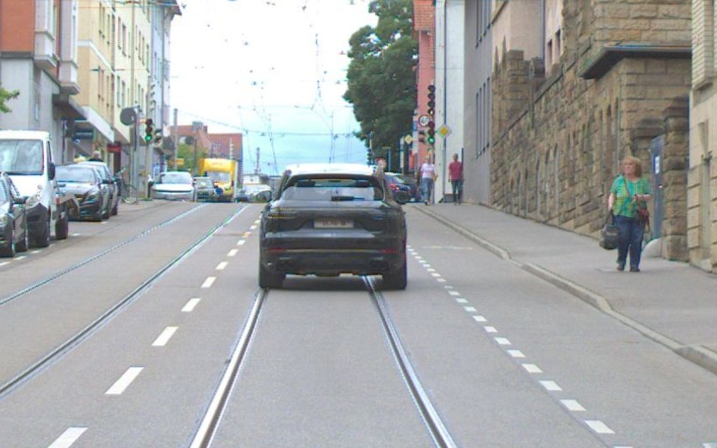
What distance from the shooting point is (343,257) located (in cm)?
3859

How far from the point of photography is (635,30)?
6035 centimetres

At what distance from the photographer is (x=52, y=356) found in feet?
84.5

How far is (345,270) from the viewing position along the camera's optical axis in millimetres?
38769

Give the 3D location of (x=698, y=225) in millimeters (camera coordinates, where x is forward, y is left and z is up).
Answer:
(47990, -5532, -18)

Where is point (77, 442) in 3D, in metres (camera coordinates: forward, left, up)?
(17.57, 1.67, -1.29)

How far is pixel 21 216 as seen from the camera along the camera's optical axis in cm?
5100

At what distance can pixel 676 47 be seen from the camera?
54804mm

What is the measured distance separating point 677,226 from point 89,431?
3510 cm

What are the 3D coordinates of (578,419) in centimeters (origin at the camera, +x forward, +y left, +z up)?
(2004, -149, -132)

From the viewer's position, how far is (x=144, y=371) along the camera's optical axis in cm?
2385

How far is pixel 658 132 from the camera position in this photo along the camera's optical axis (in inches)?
2089

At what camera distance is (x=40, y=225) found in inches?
2036
